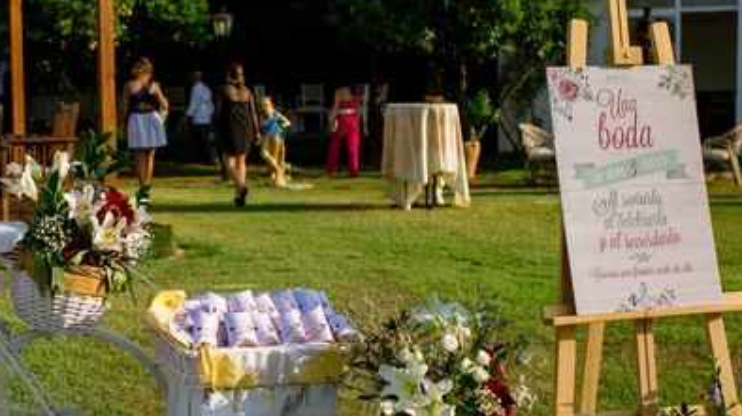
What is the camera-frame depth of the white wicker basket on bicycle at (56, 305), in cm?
376.2
